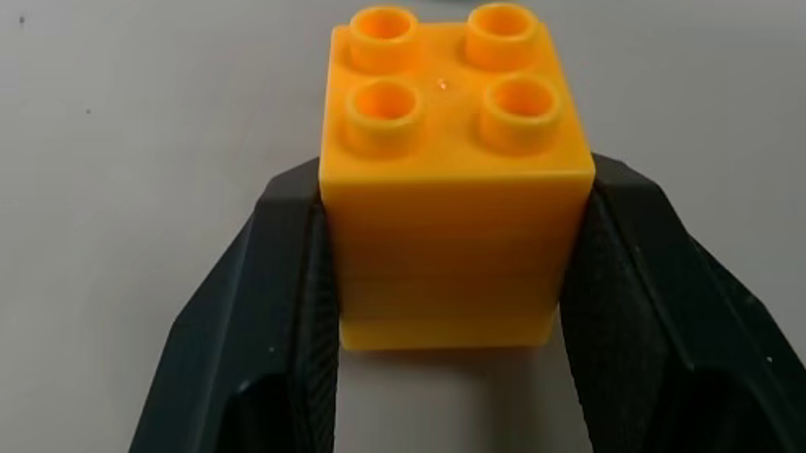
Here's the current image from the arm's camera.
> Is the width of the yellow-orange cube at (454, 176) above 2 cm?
yep
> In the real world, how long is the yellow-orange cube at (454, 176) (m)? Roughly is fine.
0.05 m
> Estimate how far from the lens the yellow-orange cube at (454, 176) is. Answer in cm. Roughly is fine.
7 cm
